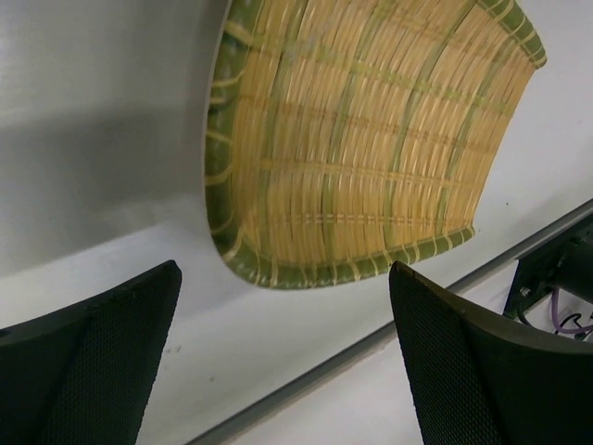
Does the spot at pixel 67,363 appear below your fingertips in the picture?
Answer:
Yes.
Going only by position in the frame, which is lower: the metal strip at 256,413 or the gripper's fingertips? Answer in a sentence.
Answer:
In the frame, the metal strip at 256,413 appears lower than the gripper's fingertips.
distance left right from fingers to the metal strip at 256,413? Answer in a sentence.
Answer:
The side-to-side move that centers the gripper on the metal strip at 256,413 is 2 cm left.
